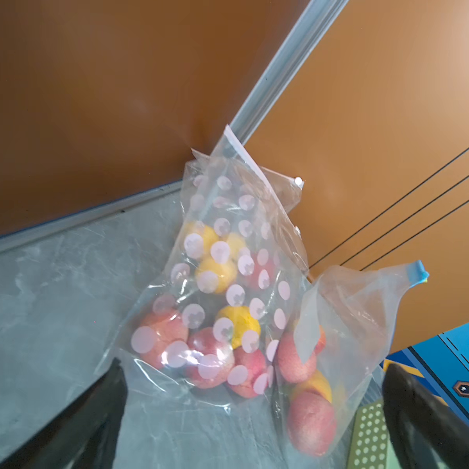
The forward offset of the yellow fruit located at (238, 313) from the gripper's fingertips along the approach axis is 189 millimeters.
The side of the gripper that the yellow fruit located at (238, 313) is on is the left.
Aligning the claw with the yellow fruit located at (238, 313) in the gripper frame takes 25 millimeters left and 150 millimeters down.
